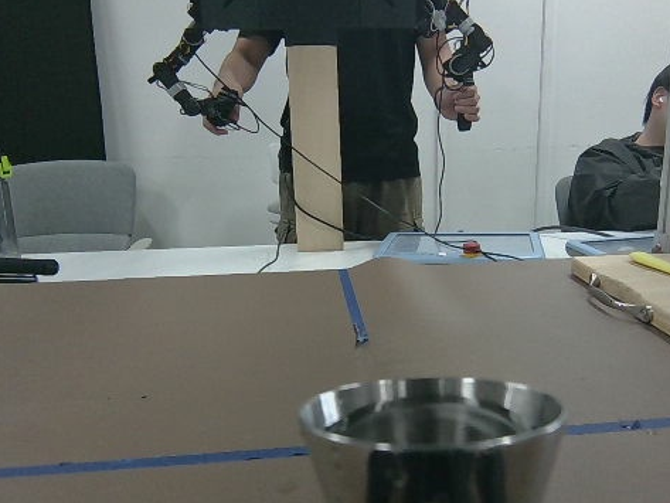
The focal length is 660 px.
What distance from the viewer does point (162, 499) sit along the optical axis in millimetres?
304

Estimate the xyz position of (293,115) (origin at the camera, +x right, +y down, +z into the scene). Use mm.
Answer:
(-78, -262, 1294)

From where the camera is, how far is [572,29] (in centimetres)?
259.1

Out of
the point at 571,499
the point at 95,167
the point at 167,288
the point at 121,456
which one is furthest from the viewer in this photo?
the point at 95,167

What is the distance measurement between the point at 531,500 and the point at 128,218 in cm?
227.1

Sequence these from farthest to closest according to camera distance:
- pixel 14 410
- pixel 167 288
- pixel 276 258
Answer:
pixel 276 258, pixel 167 288, pixel 14 410

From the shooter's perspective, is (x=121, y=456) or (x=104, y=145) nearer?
(x=121, y=456)

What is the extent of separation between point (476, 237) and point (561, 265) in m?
0.555

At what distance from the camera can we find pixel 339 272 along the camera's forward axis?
72.2cm

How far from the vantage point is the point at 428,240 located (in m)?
1.252

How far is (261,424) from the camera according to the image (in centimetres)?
37.2

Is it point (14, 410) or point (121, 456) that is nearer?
point (121, 456)

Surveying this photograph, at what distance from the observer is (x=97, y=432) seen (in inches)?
14.67

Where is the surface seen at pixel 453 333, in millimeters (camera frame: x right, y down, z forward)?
(93, 64, 509)

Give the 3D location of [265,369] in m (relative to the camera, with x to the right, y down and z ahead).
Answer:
(-0.048, 0.081, 0.456)

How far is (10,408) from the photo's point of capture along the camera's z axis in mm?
410

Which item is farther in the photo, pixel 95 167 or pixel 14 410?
pixel 95 167

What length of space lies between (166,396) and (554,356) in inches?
10.36

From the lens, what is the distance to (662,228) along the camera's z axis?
0.728m

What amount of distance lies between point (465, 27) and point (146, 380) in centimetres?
107.7

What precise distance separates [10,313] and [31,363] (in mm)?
146

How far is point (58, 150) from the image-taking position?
7.887ft

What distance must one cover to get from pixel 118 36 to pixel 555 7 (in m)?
1.657
